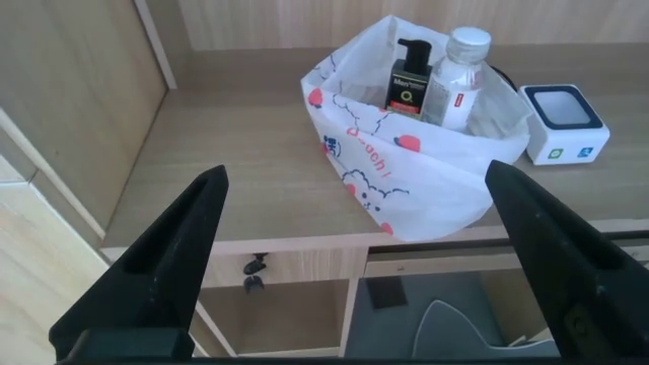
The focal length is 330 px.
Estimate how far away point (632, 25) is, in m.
0.694
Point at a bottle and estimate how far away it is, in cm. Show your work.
Pixel: (456, 82)
Opposite edges: (432, 72), (481, 82)
Apparent size = √((481 - 432)² + (82 - 72)²) = 50 px
True size ≈ 5.0 cm
Depth = focal length × true size / apparent size = 330 × 5.0 / 50 = 33.0 cm
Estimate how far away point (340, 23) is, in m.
0.620
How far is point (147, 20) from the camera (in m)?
0.480
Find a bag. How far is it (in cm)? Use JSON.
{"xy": [411, 165], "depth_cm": 34.8}
